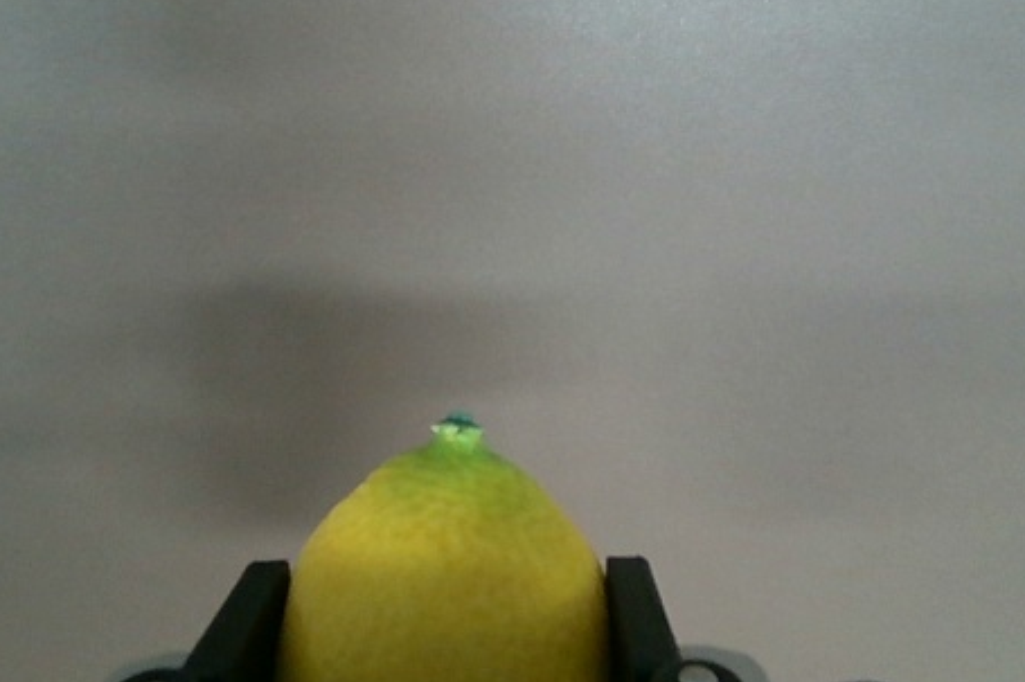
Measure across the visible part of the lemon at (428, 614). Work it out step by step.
Physical span ≈ 5.0 cm
Edges: (287, 614), (604, 614)
Apparent span = 604 - 287 = 317 px
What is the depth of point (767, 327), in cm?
28.0
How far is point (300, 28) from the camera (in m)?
0.24
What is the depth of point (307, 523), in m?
0.30
